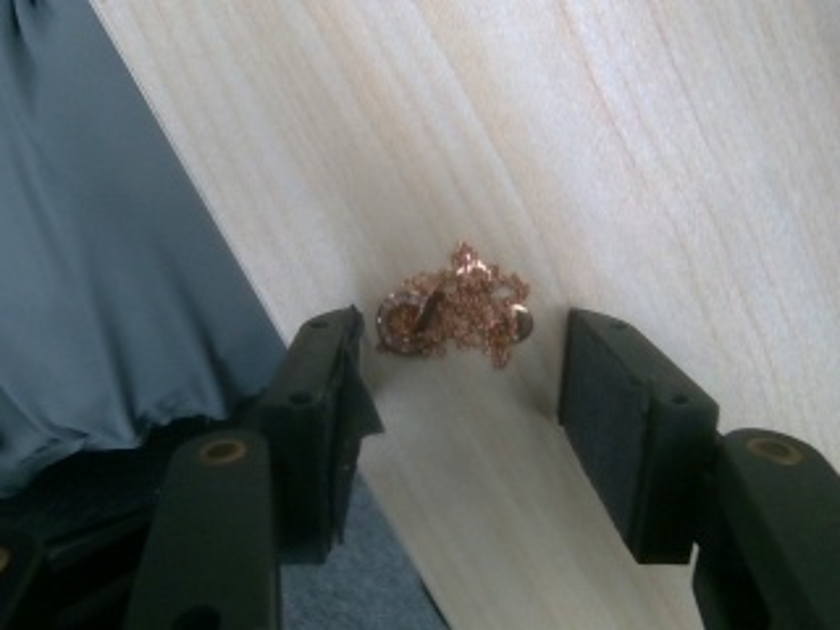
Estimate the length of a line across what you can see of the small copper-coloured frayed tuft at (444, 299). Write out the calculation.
True span ≈ 2.5 cm
Opposite edges: (395, 293), (525, 310)
Span in pixels = √((525 − 395)² + (310 − 293)²) = 131 px
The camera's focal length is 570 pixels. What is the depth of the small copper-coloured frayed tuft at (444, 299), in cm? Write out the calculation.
Distance from the camera = focal length × true span / span in pixels = 570 × 2.5 / 131 = 10.9 cm
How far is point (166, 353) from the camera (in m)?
0.17
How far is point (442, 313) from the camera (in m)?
0.11
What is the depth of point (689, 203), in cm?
10.1
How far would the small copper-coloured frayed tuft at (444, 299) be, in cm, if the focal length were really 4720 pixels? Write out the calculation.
Distance from the camera = focal length × true span / span in pixels = 4720 × 2.5 / 131 = 90.1 cm
